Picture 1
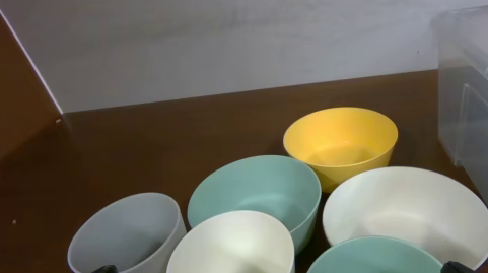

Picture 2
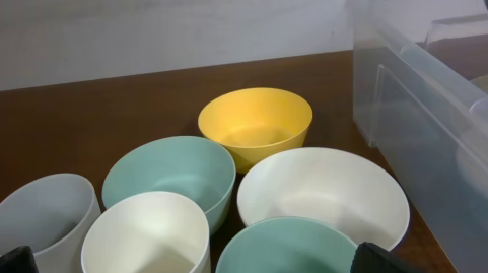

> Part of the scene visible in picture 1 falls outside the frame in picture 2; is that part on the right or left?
left
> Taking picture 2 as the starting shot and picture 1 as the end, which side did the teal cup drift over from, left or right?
left
